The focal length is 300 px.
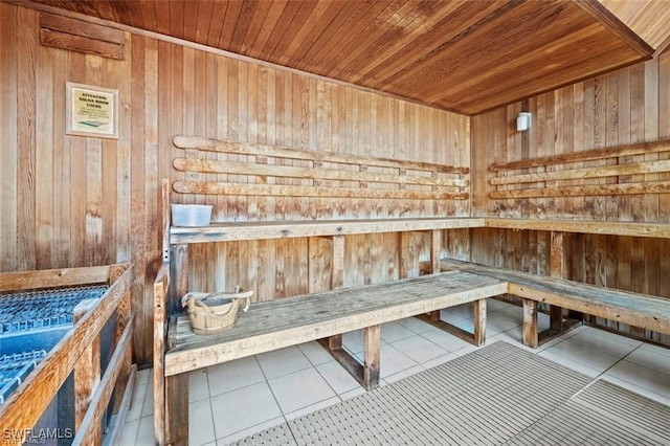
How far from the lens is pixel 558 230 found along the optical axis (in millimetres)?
2518

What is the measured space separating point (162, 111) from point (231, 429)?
2.07 meters

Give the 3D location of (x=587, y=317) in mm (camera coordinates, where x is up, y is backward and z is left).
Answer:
(-915, -2889, -2440)

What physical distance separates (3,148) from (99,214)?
0.58 metres

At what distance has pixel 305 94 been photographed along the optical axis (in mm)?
2660

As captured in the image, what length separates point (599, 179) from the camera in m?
2.73

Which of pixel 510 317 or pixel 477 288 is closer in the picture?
pixel 477 288

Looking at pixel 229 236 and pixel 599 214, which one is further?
pixel 599 214

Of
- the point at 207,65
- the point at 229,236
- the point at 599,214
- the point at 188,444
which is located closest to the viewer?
the point at 188,444

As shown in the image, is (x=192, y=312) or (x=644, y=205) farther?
(x=644, y=205)

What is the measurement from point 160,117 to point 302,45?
1.15 meters

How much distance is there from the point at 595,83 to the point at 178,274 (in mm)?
3789

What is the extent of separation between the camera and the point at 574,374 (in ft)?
6.57

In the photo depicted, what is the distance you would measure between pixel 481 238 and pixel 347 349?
95.2 inches

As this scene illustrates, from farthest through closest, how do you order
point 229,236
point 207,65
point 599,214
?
point 599,214 > point 207,65 > point 229,236

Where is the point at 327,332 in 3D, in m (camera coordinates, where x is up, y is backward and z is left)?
(-0.62, -1.71, 0.04)

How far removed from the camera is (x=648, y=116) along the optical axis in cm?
244

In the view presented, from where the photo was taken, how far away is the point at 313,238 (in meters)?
2.72

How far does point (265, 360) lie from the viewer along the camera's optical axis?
2.23 metres

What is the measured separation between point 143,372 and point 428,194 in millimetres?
3085

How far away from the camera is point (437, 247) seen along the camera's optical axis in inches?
114

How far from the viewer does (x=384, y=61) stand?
8.07ft

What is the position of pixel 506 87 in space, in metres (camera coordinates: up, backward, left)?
(1.34, -2.97, -1.70)
